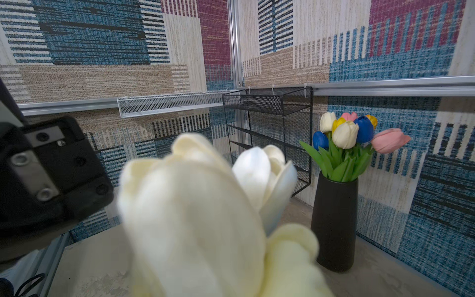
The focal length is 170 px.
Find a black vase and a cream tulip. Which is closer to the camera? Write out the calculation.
Black vase: at (335, 205), depth ≈ 34.9 cm
Cream tulip: at (344, 136), depth ≈ 27.9 cm
Depths: 27.9 < 34.9
Closer: cream tulip
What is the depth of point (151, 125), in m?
0.653
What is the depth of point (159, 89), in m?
0.643
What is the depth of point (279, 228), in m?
0.072
